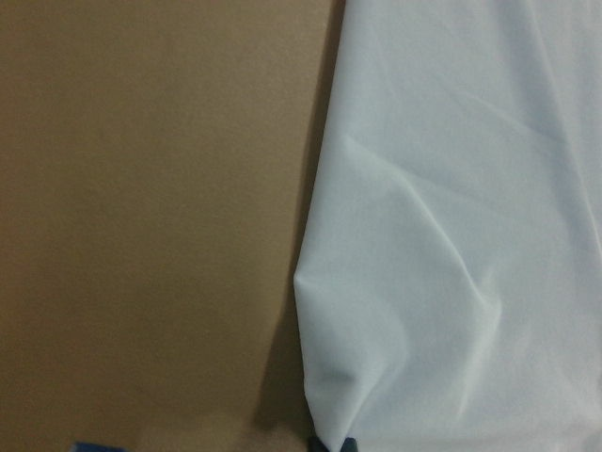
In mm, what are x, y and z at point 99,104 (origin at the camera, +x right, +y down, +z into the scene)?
(-65, -40, 140)

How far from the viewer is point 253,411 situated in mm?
167

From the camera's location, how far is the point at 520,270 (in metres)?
0.27

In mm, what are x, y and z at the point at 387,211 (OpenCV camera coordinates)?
(40, -8, 202)

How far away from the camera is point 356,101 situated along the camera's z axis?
0.20 meters

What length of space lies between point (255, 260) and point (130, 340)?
52 mm

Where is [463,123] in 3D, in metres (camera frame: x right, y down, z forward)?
(0.088, -0.057, 0.237)

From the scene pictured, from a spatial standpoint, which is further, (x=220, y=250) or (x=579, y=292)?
(x=579, y=292)

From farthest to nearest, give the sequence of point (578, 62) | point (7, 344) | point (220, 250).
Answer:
1. point (578, 62)
2. point (220, 250)
3. point (7, 344)

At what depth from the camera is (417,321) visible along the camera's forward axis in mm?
209

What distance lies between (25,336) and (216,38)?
0.389 ft

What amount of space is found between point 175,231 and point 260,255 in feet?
0.11

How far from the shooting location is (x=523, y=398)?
0.26m

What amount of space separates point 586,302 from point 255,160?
27.2 cm

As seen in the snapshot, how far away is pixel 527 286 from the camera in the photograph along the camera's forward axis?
0.27 m

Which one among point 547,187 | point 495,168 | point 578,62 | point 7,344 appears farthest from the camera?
point 578,62

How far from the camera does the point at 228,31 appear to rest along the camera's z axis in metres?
0.17

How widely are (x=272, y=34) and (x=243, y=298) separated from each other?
0.10 meters

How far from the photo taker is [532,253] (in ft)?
0.89

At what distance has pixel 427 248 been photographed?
0.701 feet

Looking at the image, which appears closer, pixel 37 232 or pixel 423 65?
pixel 37 232

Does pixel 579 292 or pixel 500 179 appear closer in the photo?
pixel 500 179

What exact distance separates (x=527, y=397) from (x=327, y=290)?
0.16m
